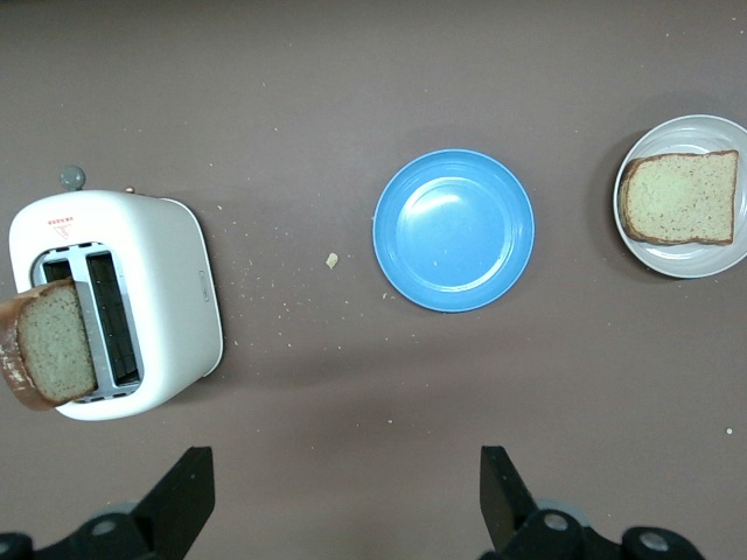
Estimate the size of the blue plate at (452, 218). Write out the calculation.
Real size ≈ 19.9 cm
Edge pixels: (454, 149), (454, 310)
Apparent size = 310 − 149 = 161 px
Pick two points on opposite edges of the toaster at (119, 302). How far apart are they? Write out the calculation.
Real size ≈ 21.4 cm
Edge pixels: (92, 191), (147, 410)
Apparent size = √((147 − 92)² + (410 − 191)²) = 226 px
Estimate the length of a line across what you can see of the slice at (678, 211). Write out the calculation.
Real size ≈ 11.0 cm
Edge pixels: (678, 153), (678, 243)
Apparent size = 243 − 153 = 90 px
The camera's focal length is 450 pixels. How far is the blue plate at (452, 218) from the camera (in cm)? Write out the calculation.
Distance from the camera = focal length × real size ÷ apparent size = 450 × 19.9 ÷ 161 = 55.6 cm
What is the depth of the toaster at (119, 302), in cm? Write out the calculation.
Distance from the camera = focal length × real size ÷ apparent size = 450 × 21.4 ÷ 226 = 42.6 cm
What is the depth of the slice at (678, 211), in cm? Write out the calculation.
Distance from the camera = focal length × real size ÷ apparent size = 450 × 11.0 ÷ 90 = 55.0 cm
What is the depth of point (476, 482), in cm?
60.8
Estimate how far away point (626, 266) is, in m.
0.58
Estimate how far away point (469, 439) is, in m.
0.60
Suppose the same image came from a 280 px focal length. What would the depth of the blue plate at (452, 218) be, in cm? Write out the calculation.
Distance from the camera = focal length × real size ÷ apparent size = 280 × 19.9 ÷ 161 = 34.6 cm
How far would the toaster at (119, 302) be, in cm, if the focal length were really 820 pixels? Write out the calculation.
Distance from the camera = focal length × real size ÷ apparent size = 820 × 21.4 ÷ 226 = 77.6 cm
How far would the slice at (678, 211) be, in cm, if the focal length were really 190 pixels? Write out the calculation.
Distance from the camera = focal length × real size ÷ apparent size = 190 × 11.0 ÷ 90 = 23.2 cm
